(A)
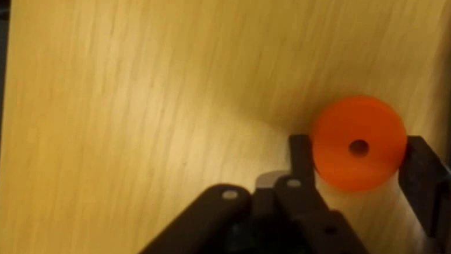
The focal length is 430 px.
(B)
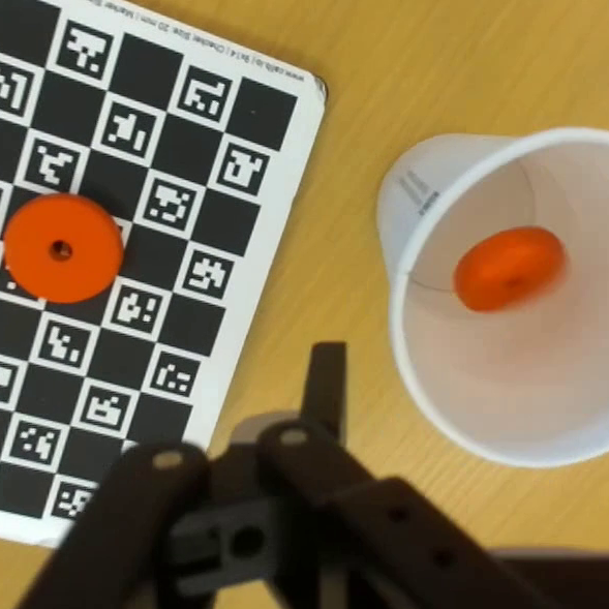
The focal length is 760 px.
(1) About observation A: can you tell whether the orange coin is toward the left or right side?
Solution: Right
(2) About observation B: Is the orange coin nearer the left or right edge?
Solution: Right
